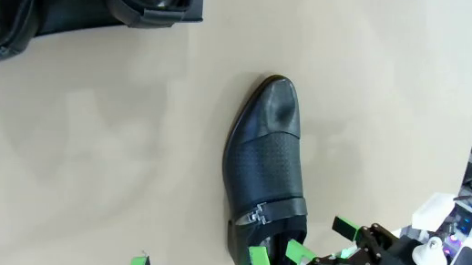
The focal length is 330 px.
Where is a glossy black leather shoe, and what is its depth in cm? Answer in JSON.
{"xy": [262, 178], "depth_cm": 38.1}
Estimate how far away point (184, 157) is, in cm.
40.0
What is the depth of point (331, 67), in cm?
41.1
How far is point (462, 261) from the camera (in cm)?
25.3
